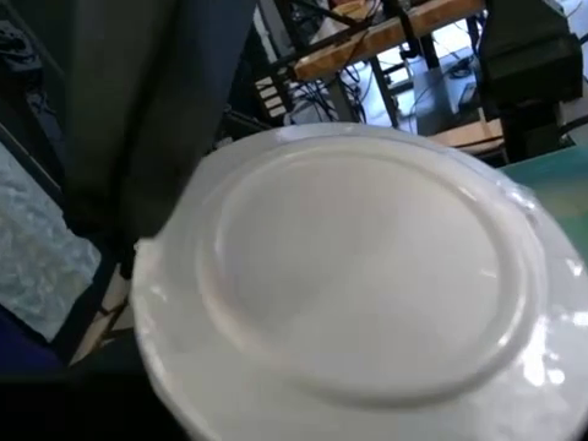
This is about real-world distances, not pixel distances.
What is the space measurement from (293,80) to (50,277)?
1697 mm

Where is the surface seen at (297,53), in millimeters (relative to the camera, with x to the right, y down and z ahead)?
(11, -641, 1529)

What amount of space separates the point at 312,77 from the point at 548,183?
46.41 inches

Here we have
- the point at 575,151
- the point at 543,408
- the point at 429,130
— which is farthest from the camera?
the point at 429,130

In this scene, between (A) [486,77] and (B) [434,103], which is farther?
(B) [434,103]

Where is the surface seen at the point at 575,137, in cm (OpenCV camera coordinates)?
(27.8, -8.2, 40.3)

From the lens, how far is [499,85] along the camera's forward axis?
0.377 metres

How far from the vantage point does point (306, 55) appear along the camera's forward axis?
1.508 metres

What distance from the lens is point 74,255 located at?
2.348m

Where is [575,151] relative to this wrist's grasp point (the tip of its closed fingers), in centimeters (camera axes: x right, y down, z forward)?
(25.7, -8.3, 27.3)

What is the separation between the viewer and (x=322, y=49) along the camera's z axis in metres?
1.463

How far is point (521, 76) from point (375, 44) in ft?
3.572

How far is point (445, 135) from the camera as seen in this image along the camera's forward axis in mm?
608

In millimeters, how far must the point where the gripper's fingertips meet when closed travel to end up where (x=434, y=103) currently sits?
2355

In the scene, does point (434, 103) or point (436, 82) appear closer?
point (434, 103)

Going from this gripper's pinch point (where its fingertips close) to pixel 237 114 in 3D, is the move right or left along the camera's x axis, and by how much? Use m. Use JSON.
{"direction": "left", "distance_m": 0.072}

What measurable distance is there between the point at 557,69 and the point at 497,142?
0.567ft

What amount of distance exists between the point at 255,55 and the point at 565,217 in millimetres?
1430

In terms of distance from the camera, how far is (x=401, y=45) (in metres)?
1.348

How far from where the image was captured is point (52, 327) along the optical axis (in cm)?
202.3

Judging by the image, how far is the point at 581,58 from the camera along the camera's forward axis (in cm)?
35.7

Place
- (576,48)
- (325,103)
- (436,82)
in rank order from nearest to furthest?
(576,48)
(325,103)
(436,82)

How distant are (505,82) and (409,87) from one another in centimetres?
237.0

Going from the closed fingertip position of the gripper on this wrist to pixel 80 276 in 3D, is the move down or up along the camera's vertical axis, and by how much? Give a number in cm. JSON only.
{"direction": "down", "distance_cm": 31.5}

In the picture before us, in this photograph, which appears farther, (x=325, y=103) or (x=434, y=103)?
(x=434, y=103)

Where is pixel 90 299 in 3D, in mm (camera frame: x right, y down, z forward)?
(-1212, 470, 2321)

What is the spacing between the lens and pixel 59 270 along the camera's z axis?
87.17 inches
